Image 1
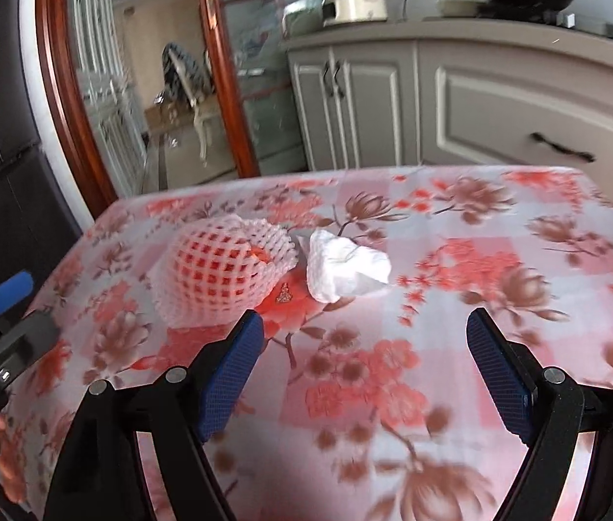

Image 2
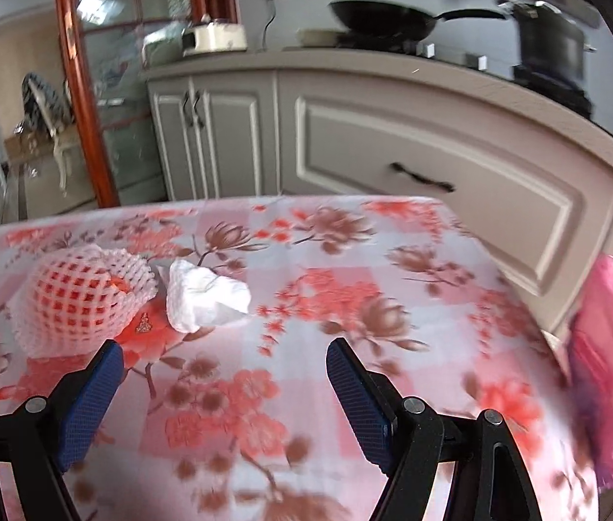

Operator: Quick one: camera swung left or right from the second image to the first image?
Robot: left
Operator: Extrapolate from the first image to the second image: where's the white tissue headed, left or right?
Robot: left
